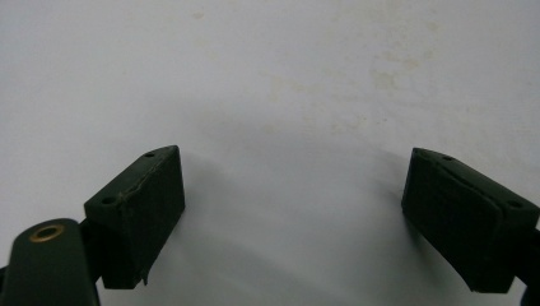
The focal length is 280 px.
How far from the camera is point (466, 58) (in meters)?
0.148

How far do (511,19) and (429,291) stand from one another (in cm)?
16.4

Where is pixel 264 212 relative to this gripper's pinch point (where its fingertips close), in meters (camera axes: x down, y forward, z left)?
(0.018, 0.003, 0.011)

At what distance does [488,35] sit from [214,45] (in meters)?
0.155

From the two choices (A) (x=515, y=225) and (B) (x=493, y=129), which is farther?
(B) (x=493, y=129)

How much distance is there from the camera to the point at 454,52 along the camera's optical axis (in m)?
0.150

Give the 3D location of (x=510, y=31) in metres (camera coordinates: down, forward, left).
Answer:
(-0.069, 0.157, -0.137)

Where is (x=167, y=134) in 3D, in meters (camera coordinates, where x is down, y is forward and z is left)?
(-0.009, 0.130, 0.048)

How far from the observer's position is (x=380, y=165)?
123 mm

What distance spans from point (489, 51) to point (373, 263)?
5.30 inches

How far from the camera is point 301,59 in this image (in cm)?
14.8

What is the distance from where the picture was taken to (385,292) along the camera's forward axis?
0.337 ft

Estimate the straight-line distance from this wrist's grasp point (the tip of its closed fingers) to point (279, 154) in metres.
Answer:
0.015

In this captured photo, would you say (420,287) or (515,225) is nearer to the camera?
(515,225)

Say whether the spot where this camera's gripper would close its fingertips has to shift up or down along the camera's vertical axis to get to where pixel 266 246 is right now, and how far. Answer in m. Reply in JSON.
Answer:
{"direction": "down", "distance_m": 0.031}

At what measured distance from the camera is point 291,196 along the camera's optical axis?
11.8 cm

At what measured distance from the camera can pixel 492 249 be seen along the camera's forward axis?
0.063 meters

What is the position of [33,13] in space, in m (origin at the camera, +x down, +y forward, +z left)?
(-0.082, 0.162, 0.139)

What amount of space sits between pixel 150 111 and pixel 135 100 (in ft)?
0.037

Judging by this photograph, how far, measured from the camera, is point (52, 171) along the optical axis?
0.123 m

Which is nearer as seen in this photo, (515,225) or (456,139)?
(515,225)

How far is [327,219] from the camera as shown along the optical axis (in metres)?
0.113

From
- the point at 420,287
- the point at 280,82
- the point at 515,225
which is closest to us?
the point at 515,225

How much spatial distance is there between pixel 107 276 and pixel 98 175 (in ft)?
0.228

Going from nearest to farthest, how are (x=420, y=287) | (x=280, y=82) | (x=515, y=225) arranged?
(x=515, y=225) < (x=420, y=287) < (x=280, y=82)

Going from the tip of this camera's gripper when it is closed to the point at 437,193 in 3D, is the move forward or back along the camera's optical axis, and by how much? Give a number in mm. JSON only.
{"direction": "back", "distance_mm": 33}

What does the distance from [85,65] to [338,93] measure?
135 millimetres
